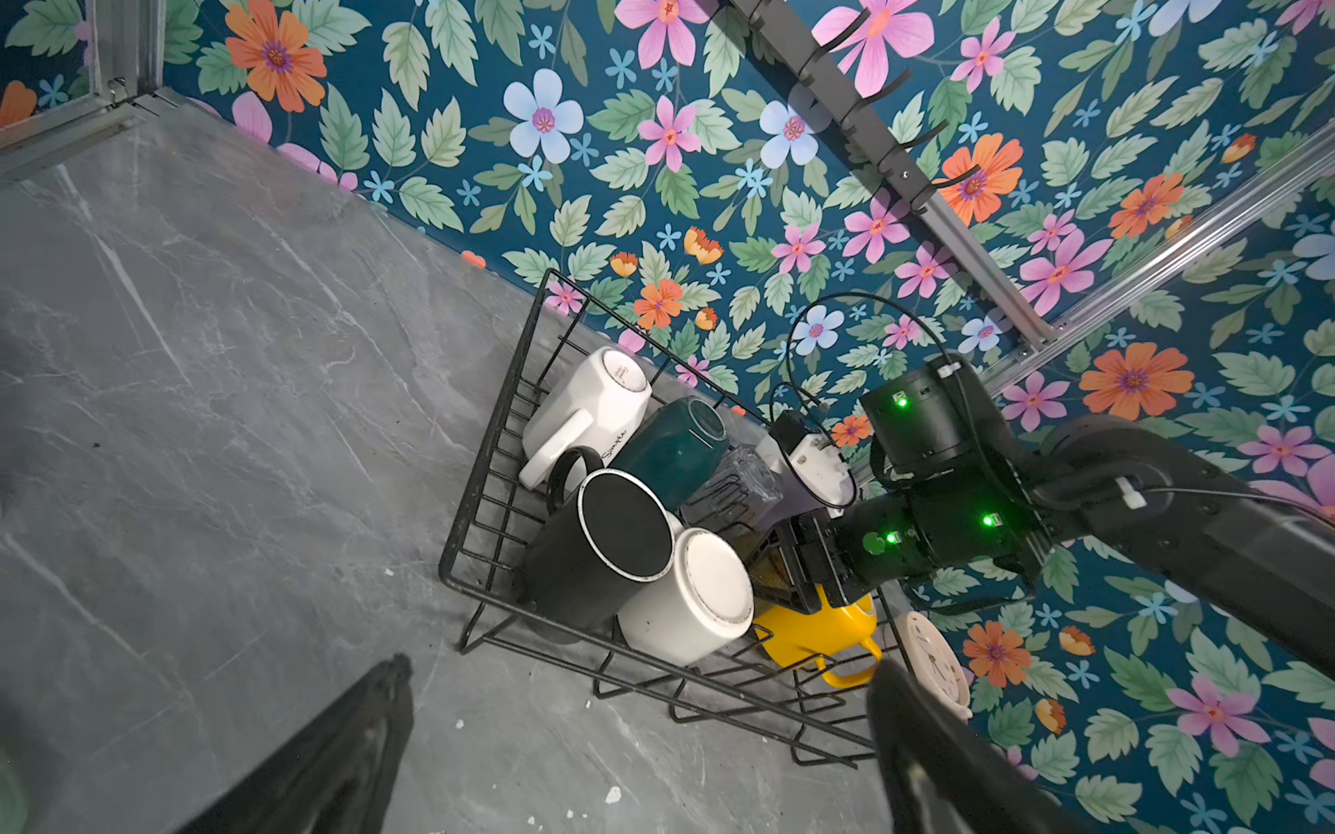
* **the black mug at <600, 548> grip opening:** 8.9 cm
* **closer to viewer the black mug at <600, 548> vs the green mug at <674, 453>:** the black mug
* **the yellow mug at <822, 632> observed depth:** 42.1 cm
